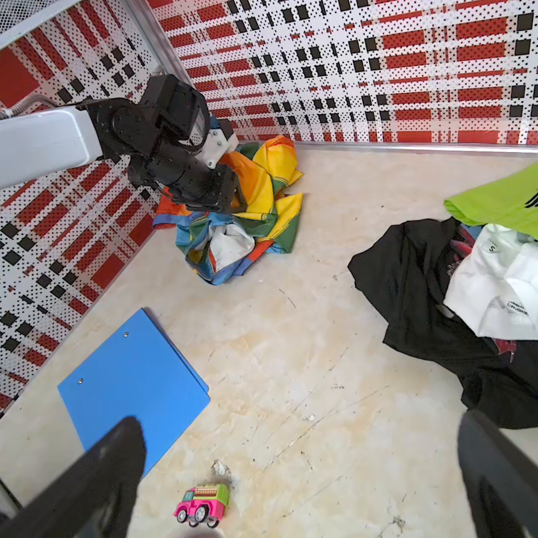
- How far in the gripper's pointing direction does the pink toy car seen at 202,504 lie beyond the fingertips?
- 14.9 centimeters in the pointing direction.
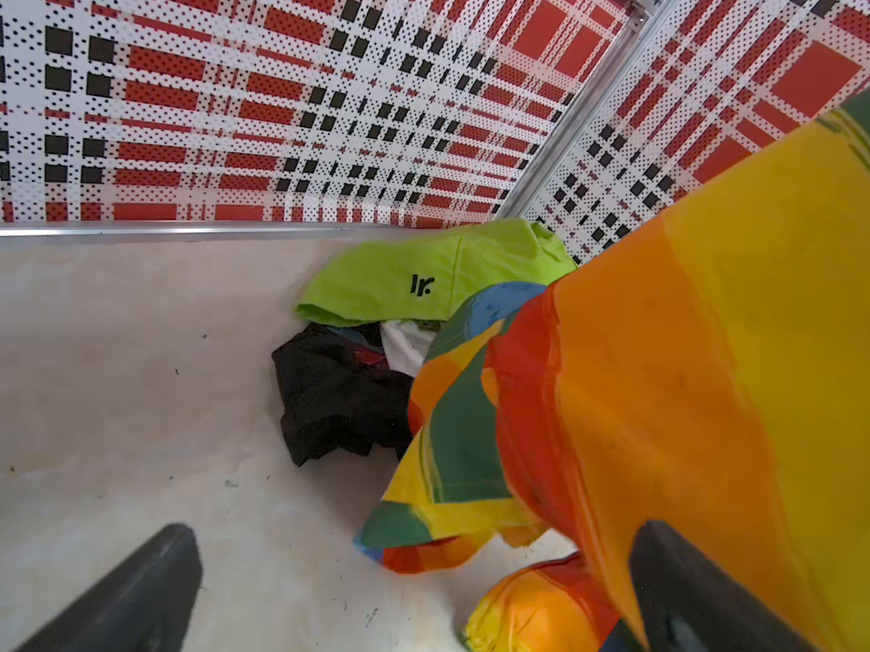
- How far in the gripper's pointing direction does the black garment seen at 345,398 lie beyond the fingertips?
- 27.8 centimeters in the pointing direction.
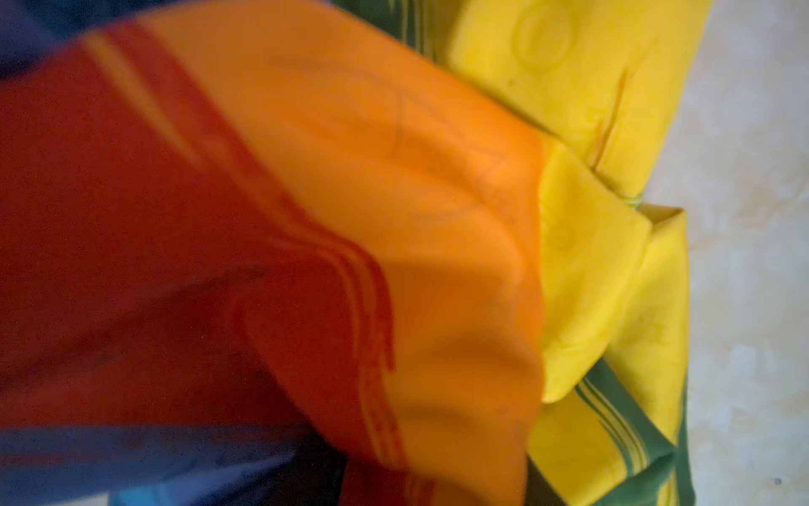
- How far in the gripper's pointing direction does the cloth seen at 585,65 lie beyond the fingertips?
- 3.5 centimeters in the pointing direction.
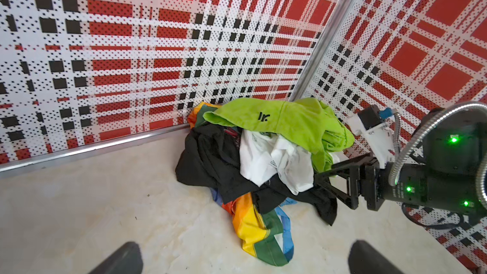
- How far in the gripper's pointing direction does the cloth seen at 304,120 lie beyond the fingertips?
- 40.4 centimeters in the pointing direction.
